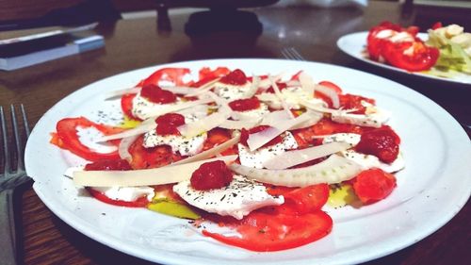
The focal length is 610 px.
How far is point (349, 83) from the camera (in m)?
0.479
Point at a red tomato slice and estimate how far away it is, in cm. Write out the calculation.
Position in the image: (276, 230)
Endpoints: (203, 234), (332, 225)
Size in pixels = sqrt((332 - 203)^2 + (234 - 225)^2) = 129 px
Actual size: about 6.2 cm
Depth = focal length * actual size / size in pixels = 610 * 6.2 / 129 = 29.3 cm
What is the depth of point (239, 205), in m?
0.304
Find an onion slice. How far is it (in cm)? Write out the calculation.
Position in the image: (142, 175)
Endpoints: (74, 183), (236, 157)
Size in pixels = sqrt((236 - 74)^2 + (183 - 157)^2) = 164 px
Actual size: about 8.9 cm
Depth = focal length * actual size / size in pixels = 610 * 8.9 / 164 = 33.1 cm
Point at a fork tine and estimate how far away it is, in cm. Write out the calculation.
Position in the image: (17, 140)
Endpoints: (12, 105), (21, 170)
Size in pixels = sqrt((21 - 12)^2 + (170 - 105)^2) = 66 px
Actual size: about 3.8 cm
Depth = focal length * actual size / size in pixels = 610 * 3.8 / 66 = 35.1 cm
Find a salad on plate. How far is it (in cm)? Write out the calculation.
Position in the image: (236, 152)
Endpoints: (50, 140), (403, 160)
Size in pixels = sqrt((403 - 50)^2 + (160 - 140)^2) = 354 px
Actual size: about 21.4 cm
Depth = focal length * actual size / size in pixels = 610 * 21.4 / 354 = 36.9 cm
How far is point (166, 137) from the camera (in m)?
0.385
